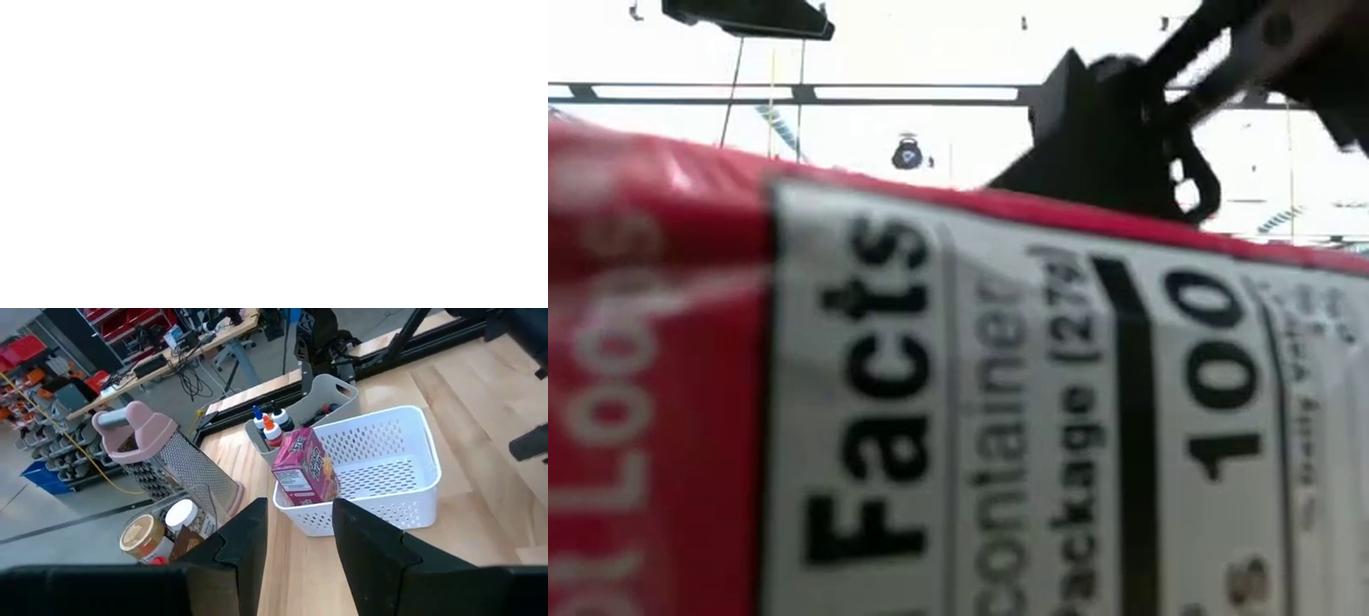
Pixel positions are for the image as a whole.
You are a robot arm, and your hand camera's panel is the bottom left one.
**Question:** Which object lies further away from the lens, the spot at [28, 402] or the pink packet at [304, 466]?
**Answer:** the spot at [28, 402]

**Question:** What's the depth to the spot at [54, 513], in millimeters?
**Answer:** 3002 millimeters

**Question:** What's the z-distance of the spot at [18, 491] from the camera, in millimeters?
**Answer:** 4042 millimeters

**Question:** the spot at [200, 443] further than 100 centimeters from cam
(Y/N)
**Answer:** N

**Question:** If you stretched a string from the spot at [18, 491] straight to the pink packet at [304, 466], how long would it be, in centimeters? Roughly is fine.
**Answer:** 535 centimeters

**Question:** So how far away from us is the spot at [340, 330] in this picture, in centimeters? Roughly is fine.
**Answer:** 73 centimeters

